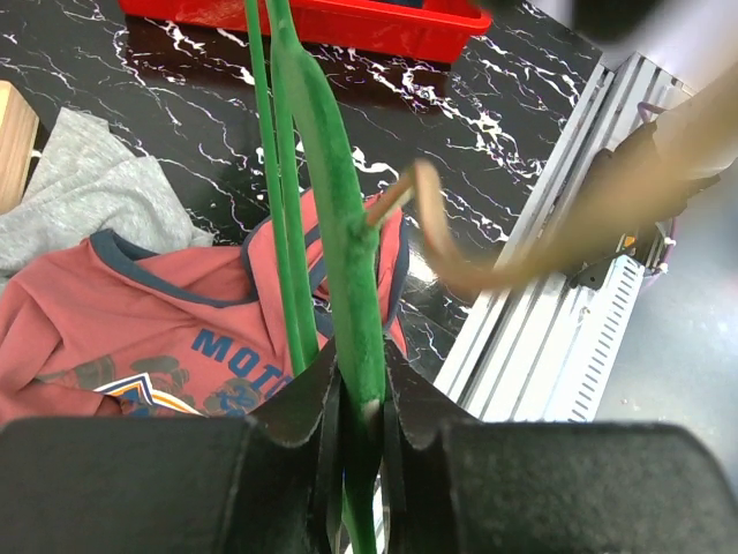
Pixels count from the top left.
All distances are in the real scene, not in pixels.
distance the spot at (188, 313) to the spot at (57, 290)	9.4 cm
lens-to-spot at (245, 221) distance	46.6 cm
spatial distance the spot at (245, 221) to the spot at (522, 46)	47.3 cm
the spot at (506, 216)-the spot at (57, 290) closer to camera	The spot at (57, 290)
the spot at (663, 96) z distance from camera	66.6 cm
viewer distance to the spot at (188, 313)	37.4 cm
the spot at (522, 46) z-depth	63.5 cm
